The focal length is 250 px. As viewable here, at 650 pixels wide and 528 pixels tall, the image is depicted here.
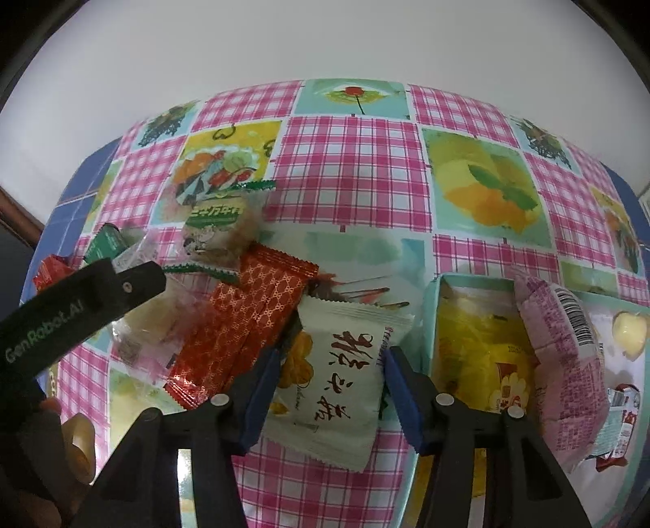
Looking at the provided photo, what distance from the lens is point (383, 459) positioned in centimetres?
11.6

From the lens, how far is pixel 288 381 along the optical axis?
115mm

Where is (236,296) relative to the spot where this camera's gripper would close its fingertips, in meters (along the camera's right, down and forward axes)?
(-0.058, -0.030, 0.016)

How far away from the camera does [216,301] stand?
146 millimetres

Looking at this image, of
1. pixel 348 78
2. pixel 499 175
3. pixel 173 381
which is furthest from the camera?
pixel 348 78

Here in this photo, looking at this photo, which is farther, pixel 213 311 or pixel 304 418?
pixel 213 311

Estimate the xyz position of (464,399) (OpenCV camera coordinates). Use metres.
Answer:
(0.060, 0.050, 0.091)

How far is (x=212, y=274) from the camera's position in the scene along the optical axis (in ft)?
0.47

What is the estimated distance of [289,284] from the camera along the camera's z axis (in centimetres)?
14.6

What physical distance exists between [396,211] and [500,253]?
8.4 cm

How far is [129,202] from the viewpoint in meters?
0.20

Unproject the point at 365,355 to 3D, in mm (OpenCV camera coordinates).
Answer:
(18, 34, 119)

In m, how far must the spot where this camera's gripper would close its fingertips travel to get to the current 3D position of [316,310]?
0.03

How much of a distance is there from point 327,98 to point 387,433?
0.30 metres

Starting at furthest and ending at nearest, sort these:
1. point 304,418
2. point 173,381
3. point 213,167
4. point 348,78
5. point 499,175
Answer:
point 348,78
point 213,167
point 499,175
point 173,381
point 304,418

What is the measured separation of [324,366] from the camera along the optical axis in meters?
0.12

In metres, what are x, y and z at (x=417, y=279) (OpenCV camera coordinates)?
(0.056, -0.004, 0.152)

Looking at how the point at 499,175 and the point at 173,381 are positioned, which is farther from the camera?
the point at 499,175

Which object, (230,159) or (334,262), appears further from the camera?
(230,159)

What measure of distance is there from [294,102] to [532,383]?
1.002ft

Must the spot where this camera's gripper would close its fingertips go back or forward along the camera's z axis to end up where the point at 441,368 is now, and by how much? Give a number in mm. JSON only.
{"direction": "back", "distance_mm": 25}

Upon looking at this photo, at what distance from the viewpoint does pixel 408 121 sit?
19.4 centimetres

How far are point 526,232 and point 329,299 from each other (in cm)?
16.7

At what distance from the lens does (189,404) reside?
0.419ft

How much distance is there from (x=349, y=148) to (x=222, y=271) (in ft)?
0.46

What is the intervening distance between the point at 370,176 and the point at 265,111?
0.14 m

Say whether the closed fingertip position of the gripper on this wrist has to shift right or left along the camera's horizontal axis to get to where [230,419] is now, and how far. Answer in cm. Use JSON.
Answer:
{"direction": "left", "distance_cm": 3.4}
